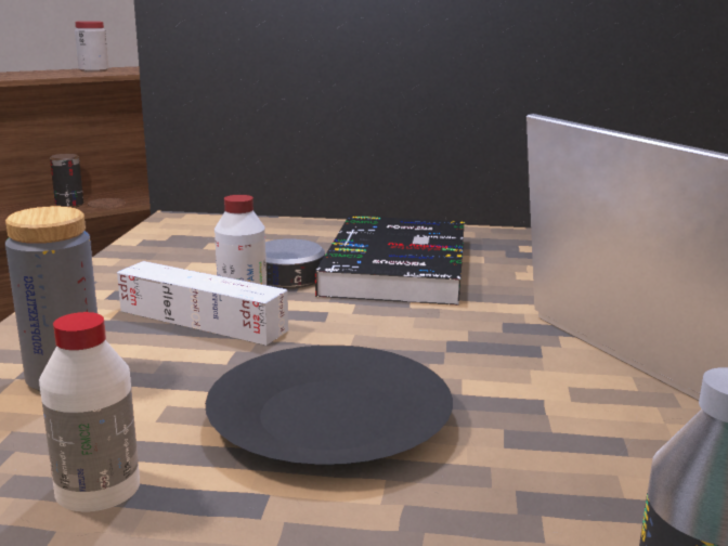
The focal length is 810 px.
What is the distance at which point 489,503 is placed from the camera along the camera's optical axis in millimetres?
534

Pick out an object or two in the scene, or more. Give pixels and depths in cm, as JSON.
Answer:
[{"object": "can", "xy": [291, 262], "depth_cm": 89.6}, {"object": "jar", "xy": [47, 278], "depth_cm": 63.2}, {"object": "bottle", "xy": [89, 417], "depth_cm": 50.1}, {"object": "box", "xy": [205, 301], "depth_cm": 78.3}]

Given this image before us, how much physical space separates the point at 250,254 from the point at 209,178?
371mm

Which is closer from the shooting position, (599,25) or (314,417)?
(314,417)

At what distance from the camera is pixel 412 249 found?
0.952 metres

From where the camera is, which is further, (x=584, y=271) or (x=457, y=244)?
(x=457, y=244)

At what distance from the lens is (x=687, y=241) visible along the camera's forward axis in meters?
0.627

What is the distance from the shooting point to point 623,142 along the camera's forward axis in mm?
656

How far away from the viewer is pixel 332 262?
90.4cm

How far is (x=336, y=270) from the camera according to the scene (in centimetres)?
88.0

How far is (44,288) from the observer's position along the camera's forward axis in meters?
0.634

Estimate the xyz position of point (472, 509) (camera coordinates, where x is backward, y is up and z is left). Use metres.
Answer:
(-0.527, -0.155, -0.071)

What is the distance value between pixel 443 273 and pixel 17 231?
43.3 centimetres

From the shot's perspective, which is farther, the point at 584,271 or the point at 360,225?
the point at 360,225

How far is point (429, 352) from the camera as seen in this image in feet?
2.474

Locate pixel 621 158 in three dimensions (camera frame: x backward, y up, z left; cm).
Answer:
(-66.3, 9.4, -21.3)

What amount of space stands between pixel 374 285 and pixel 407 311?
0.051 metres

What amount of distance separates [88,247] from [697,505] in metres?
0.493
